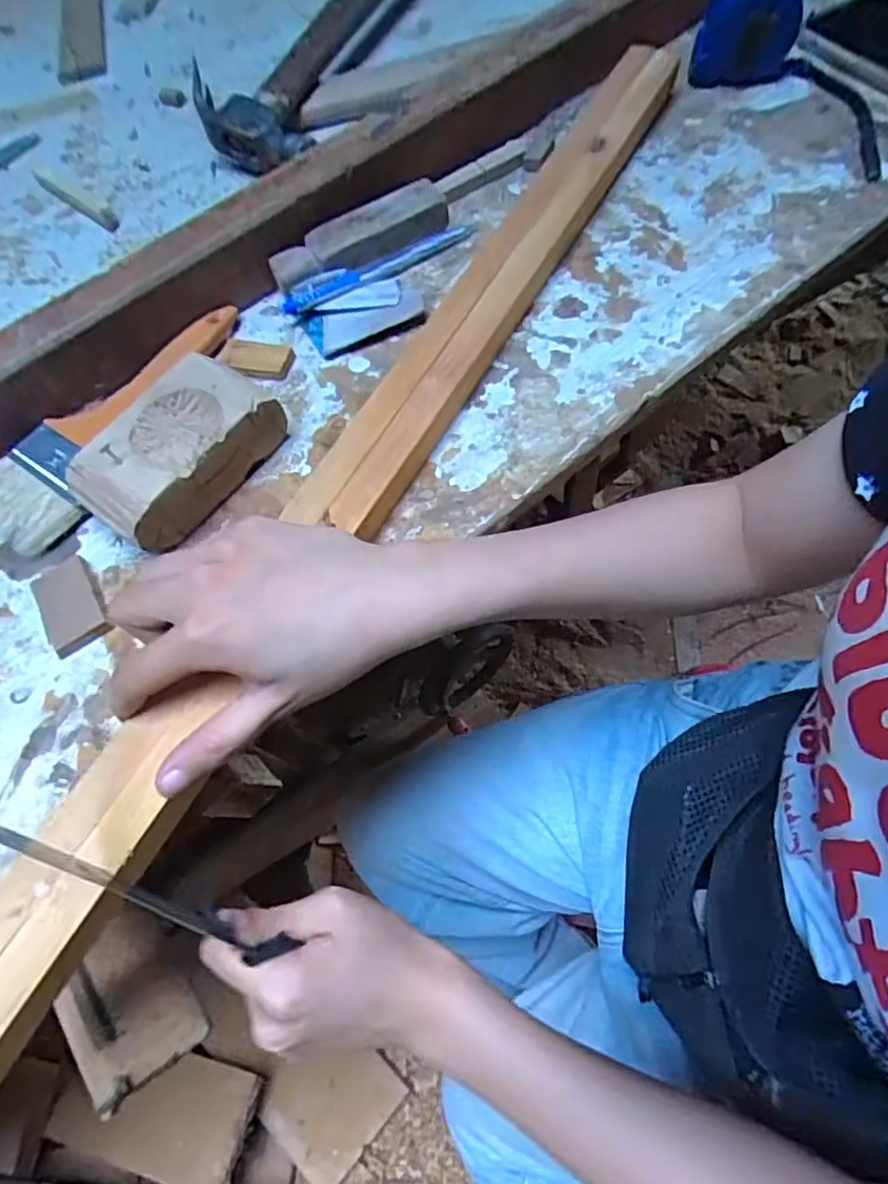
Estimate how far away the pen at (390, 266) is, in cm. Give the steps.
Edges: (281, 308), (471, 226)
Real span across the view ≈ 13.0 cm
Span in pixels = sqrt((471 - 281)^2 + (308 - 226)^2) = 207 px
Focal length ≈ 630 px
Distance from the camera = focal length * real span / span in pixels = 630 * 13.0 / 207 = 39.6 cm
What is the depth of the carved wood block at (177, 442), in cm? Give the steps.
Edges: (104, 523), (250, 379)
Real span across the view ≈ 10.9 cm
Span in pixels = sqrt((250 - 104)^2 + (523 - 379)^2) = 205 px
Distance from the camera = focal length * real span / span in pixels = 630 * 10.9 / 205 = 33.5 cm
